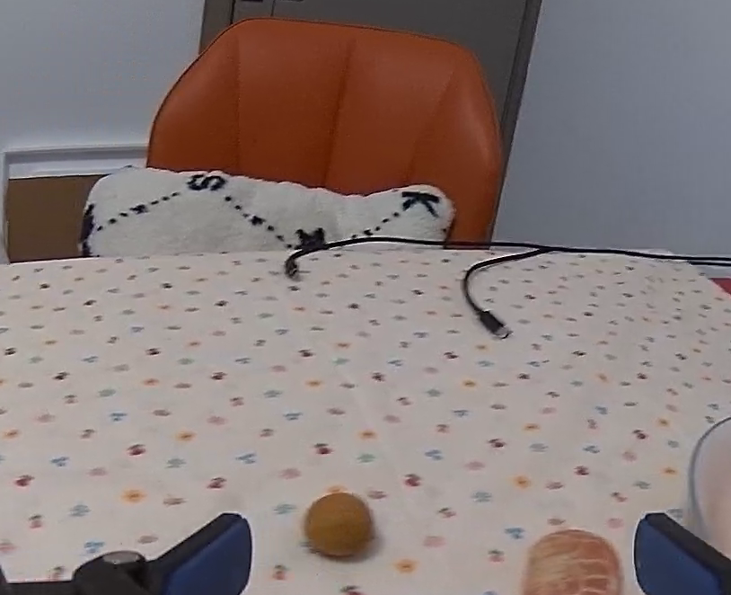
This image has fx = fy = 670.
### Length of the straight line joining point 121,594 and point 448,333? Give it in millimetres.
357 millimetres

### Compare the depth of point 356,250 and point 448,333; which is closer to the camera?
point 448,333

### how far away is point 295,430 from the camera in this shot
Give it in millimetres.
321 millimetres

### Next: depth of point 708,185 minus depth of point 451,50. Give it in millimetres.
264 millimetres

